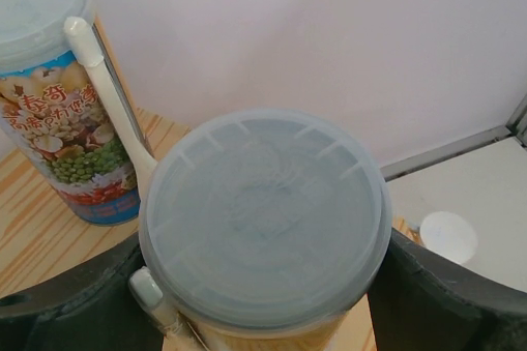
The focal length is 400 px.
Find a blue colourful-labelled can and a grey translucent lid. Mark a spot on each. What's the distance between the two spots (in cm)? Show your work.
Blue colourful-labelled can: pixel (47, 106), depth ~ 17.4 cm
Grey translucent lid: pixel (265, 226), depth ~ 9.8 cm
Gap in the image plane ~ 10.6 cm
Depth gap = 17.4 - 9.8 = 7.6 cm
Total distance = sqrt(gap in the image plane**2 + depth gap**2) = sqrt(10.6**2 + 7.6**2) = 13.0 cm
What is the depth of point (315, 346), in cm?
11.9
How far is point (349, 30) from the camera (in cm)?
43.2
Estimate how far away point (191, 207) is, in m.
0.10
